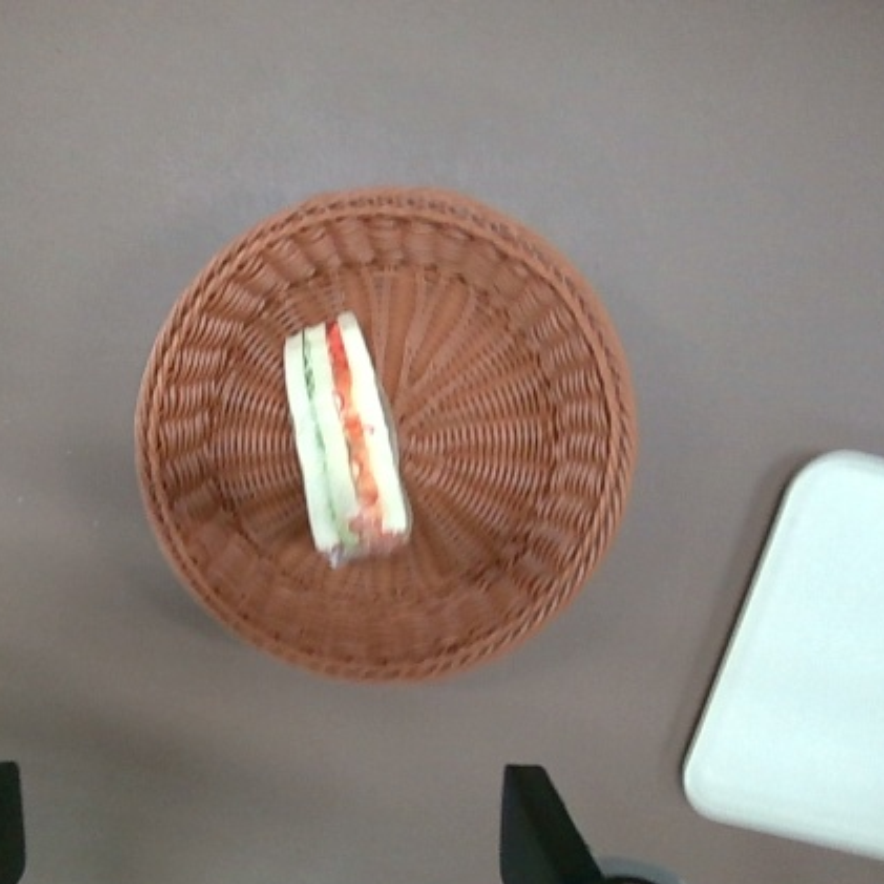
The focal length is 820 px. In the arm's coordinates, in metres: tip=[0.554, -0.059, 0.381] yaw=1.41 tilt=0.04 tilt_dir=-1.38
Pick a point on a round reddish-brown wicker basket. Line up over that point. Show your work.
Round reddish-brown wicker basket: at (494, 341)
Going straight down, the gripper lands at: (322, 526)
Error right in the image ≈ 0.102 m
Error up in the image ≈ 0.095 m
Image right, in the arm's axes = (cos(yaw), sin(yaw)) = (cos(1.41), sin(1.41)) = (0.160, 0.987)
Image up, in the arm's axes = (-sin(yaw), cos(yaw)) = (-0.987, 0.160)
Move = error right × image right + error up × image up = 0.102 × (0.160, 0.987) + 0.095 × (-0.987, 0.160) = (-0.077, 0.116) m
Target = tip + move = (0.554, -0.059) + (-0.077, 0.116) = (0.477, 0.057) m
Length of the move = √((-0.077)² + 0.116²) = 0.139 m
Lined up already (within 0.02 m)? 0.139 ≥ 0.02, so no
